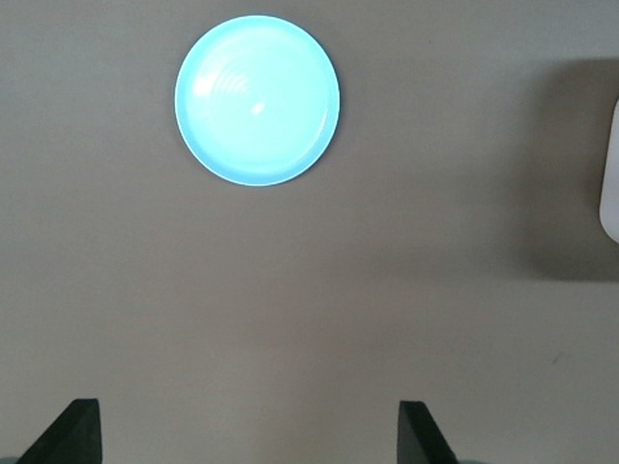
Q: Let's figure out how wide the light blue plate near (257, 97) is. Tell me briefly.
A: Somewhere near 0.184 meters.
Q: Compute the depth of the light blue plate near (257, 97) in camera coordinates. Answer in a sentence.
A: That's 0.574 meters.
